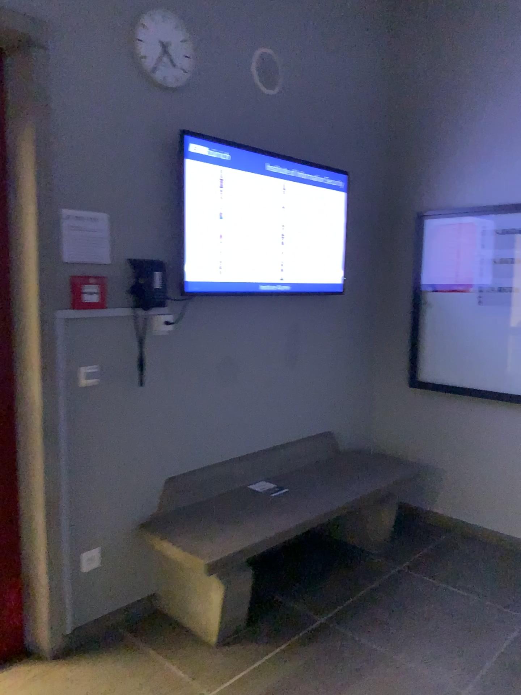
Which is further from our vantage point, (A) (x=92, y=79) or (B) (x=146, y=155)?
(B) (x=146, y=155)

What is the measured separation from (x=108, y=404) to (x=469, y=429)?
86.9 inches

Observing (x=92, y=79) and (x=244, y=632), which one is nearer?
(x=92, y=79)

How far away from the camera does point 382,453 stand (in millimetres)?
3875

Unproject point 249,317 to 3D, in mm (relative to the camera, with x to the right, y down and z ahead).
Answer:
(-52, -119, 3082)

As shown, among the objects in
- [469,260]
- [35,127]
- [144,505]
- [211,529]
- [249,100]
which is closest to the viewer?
[35,127]

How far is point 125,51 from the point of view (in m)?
2.40

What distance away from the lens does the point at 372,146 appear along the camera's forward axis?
12.3 feet

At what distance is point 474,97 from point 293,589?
292 centimetres

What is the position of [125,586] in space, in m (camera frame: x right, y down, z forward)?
(-0.61, 1.13, 2.63)

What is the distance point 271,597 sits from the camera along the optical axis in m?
2.81

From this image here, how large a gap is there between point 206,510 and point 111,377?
0.78m

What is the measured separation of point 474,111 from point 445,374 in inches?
62.3

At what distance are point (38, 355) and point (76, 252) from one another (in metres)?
0.44

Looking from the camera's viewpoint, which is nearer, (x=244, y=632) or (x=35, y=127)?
(x=35, y=127)

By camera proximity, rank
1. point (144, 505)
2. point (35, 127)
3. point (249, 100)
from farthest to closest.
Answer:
point (249, 100), point (144, 505), point (35, 127)

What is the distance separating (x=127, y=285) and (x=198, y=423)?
31.8 inches

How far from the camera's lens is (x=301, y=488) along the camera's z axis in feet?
10.0

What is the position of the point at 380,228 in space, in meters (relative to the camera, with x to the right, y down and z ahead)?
(0.81, -0.75, 3.86)

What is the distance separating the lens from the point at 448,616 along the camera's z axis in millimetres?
2674

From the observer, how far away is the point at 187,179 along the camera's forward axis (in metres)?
2.62

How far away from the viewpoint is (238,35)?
2852mm

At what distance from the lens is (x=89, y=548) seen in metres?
2.48
